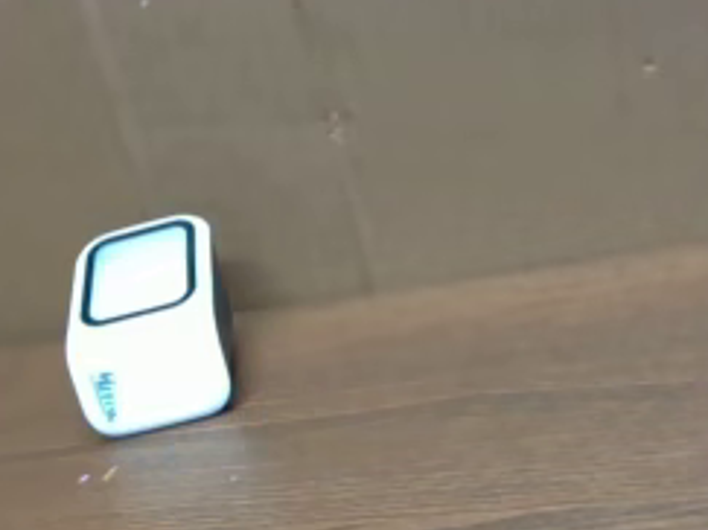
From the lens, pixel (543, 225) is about 61.5 centimetres away.
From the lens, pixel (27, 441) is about 57.4 centimetres away.
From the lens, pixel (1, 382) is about 67.6 centimetres away.
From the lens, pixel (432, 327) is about 58.7 centimetres away.
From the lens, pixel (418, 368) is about 54.3 centimetres away.
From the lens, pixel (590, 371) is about 49.6 centimetres away.
